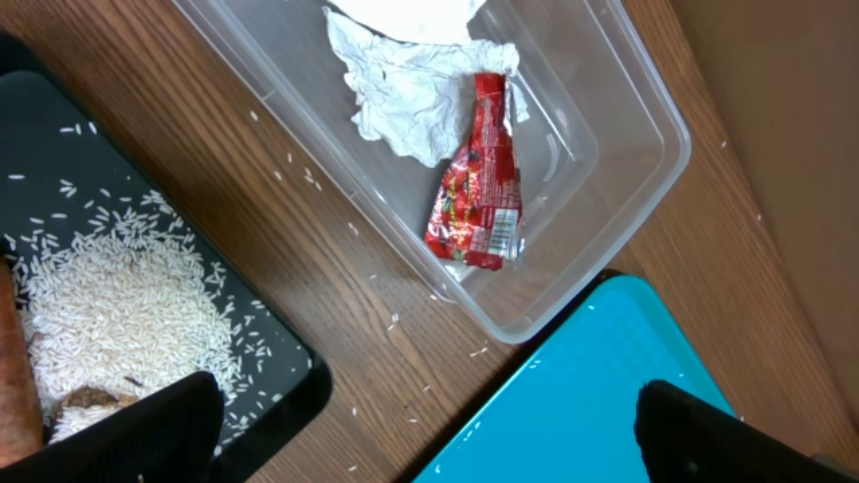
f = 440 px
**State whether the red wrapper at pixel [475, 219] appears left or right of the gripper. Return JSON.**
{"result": "right"}

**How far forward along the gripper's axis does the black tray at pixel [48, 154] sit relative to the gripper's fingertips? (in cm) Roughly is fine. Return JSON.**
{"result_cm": 17}

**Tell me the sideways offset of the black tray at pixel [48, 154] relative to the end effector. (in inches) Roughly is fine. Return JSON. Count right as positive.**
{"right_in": -8}

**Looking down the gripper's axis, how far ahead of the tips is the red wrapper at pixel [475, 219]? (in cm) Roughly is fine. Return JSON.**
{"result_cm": 22}

